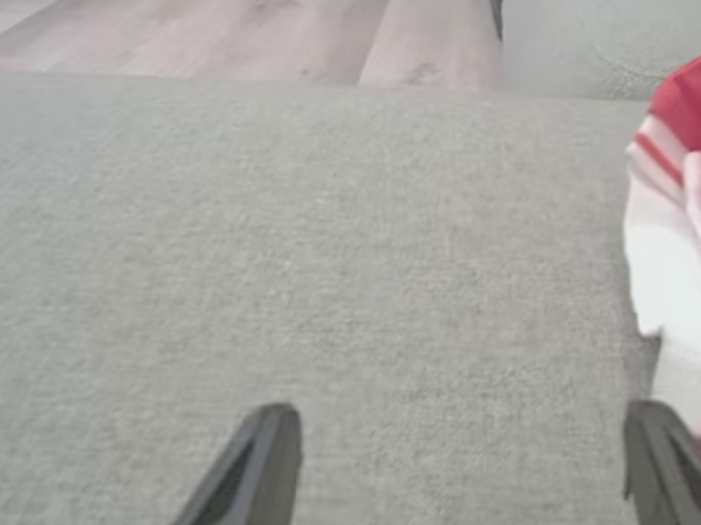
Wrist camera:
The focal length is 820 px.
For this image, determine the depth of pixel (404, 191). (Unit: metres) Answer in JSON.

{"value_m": 0.299}

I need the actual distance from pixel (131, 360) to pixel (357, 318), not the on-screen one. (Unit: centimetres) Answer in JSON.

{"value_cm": 6.1}

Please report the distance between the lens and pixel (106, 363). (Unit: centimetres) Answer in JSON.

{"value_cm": 22.1}

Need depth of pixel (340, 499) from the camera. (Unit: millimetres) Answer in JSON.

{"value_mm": 178}

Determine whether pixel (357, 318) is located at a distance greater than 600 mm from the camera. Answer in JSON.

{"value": false}

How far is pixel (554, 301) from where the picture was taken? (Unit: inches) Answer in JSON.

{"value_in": 9.2}

